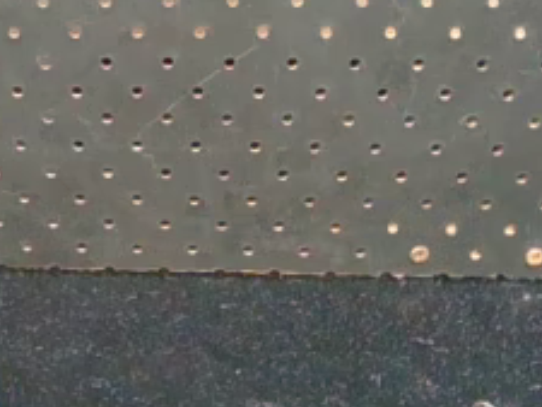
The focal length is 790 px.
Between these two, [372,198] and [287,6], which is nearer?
[287,6]

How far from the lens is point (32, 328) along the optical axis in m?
0.33

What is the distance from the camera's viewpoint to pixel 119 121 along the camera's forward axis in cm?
33.3

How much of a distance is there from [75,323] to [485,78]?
0.20 meters

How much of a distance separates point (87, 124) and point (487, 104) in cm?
16.5

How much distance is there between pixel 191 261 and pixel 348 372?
87 millimetres

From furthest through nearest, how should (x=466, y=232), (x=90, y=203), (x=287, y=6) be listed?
(x=466, y=232) > (x=90, y=203) > (x=287, y=6)

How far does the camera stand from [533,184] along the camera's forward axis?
369mm

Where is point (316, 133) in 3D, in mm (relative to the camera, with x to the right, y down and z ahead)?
(18, -30, 346)

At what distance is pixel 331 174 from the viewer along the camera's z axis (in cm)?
35.6

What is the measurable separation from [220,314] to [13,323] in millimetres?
91

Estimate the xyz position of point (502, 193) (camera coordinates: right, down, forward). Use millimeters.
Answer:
(96, -5, 369)

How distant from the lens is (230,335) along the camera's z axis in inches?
13.37

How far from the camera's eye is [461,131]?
0.35 m

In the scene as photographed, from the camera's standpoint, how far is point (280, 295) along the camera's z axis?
1.202 ft

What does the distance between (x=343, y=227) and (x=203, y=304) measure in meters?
0.07

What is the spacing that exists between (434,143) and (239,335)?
4.55 inches

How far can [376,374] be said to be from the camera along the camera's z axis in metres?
0.33

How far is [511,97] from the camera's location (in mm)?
348

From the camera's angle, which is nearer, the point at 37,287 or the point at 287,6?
the point at 287,6

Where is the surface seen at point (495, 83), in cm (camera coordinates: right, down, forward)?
(8.8, -4.9, 34.5)

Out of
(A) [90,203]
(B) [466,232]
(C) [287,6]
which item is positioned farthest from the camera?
(B) [466,232]

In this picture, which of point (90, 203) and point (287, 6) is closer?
point (287, 6)
